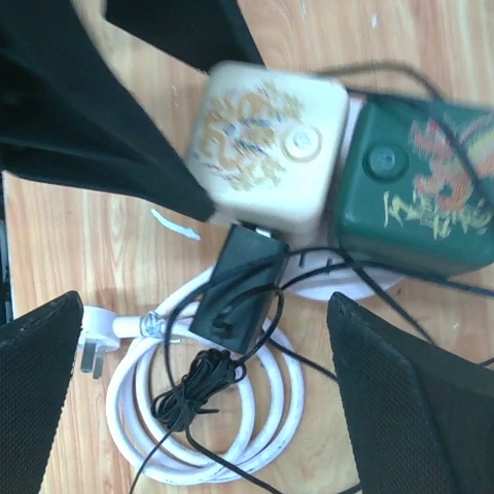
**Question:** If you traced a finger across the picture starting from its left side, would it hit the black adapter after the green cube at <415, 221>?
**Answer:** no

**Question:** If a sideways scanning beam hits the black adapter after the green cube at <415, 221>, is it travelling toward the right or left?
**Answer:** left

